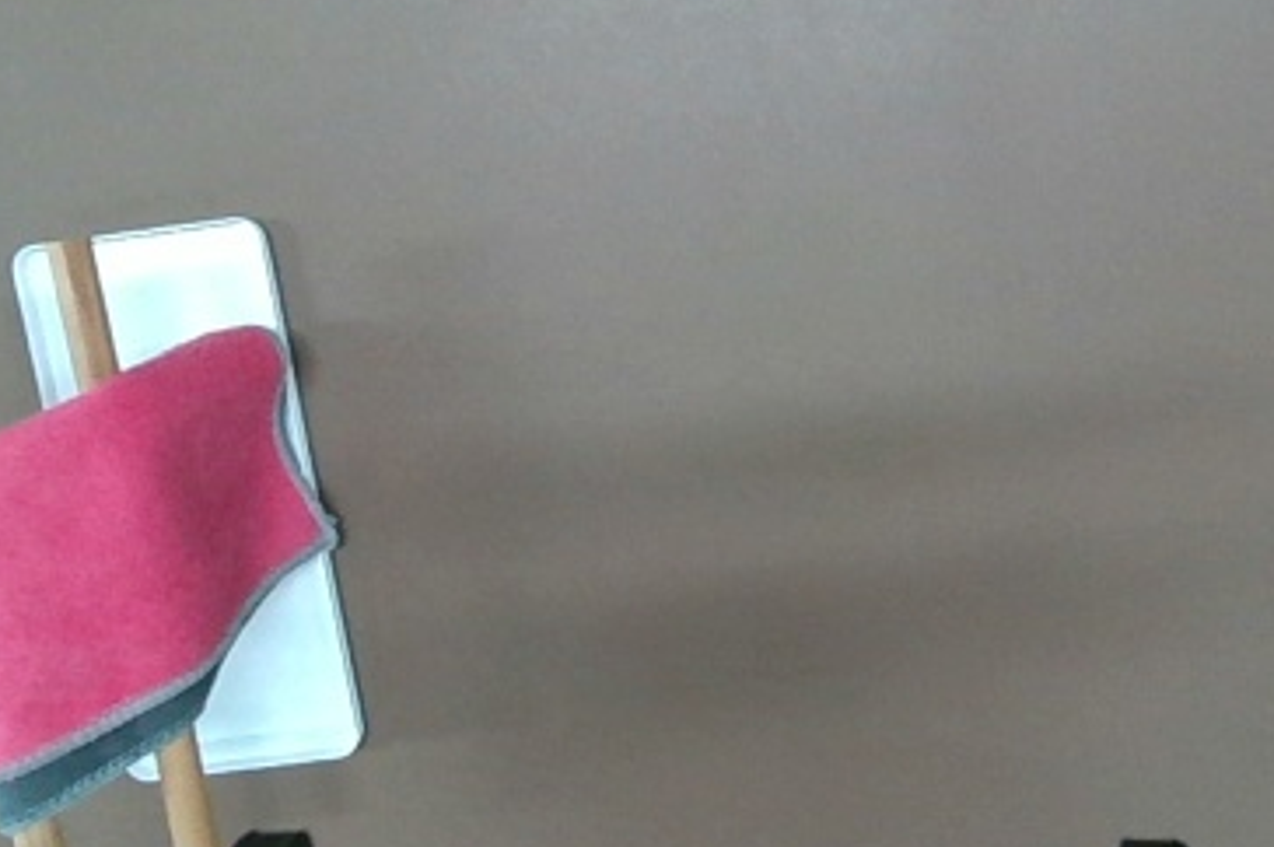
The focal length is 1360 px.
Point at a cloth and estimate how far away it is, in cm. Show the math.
Position in the image: (78, 561)
Endpoints: (57, 408), (193, 719)
Apparent size = √((193 − 57)² + (719 − 408)²) = 339 px
Real size ≈ 12.4 cm
Depth = focal length × real size ÷ apparent size = 1360 × 12.4 ÷ 339 = 49.7 cm
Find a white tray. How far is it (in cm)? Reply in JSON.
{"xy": [180, 281], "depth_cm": 56.7}
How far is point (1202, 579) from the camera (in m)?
0.586
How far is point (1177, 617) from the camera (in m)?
0.589
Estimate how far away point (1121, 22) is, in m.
0.550
